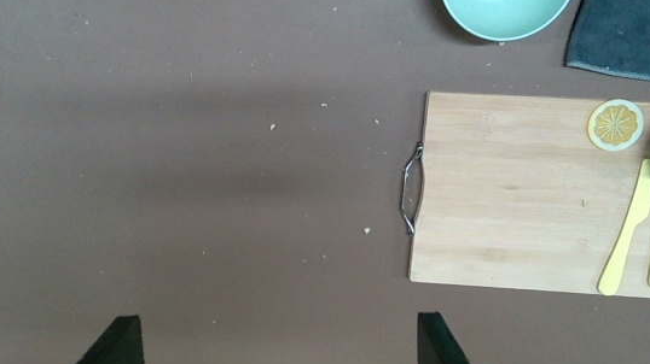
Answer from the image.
To line the gripper up with the cutting board at <521, 192>, it needs to move twenty-six centimetres to the right.
Looking through the camera, the cutting board at <521, 192> is about fifty-four centimetres away.
